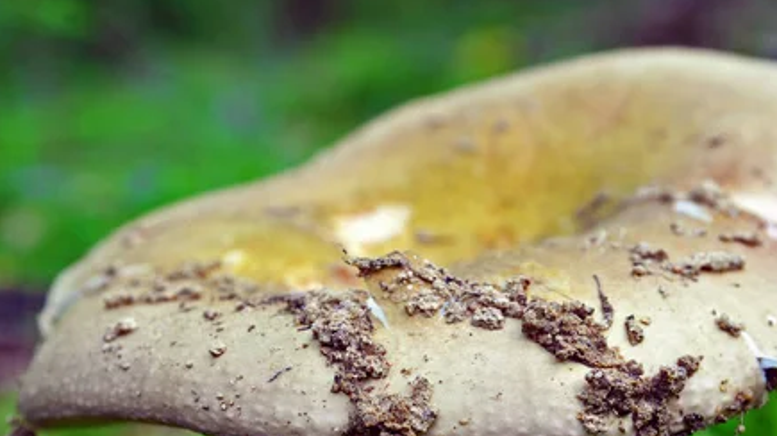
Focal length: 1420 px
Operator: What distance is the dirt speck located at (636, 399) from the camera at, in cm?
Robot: Maybe 13.6 cm.
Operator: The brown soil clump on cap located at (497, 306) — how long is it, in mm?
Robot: It measures roughly 29 mm.
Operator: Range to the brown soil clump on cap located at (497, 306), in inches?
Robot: Close to 5.6 in.
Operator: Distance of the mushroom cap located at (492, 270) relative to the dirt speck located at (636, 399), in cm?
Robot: Just about 2.5 cm.
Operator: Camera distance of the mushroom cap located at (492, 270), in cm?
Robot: I'd say 15.2 cm.
